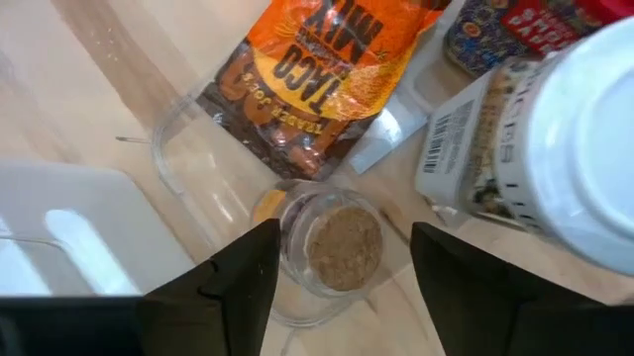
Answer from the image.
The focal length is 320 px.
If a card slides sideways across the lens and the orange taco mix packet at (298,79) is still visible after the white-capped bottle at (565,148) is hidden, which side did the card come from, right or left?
right
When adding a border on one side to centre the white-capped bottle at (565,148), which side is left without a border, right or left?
left
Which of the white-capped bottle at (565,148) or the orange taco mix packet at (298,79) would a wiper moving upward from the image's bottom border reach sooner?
the white-capped bottle
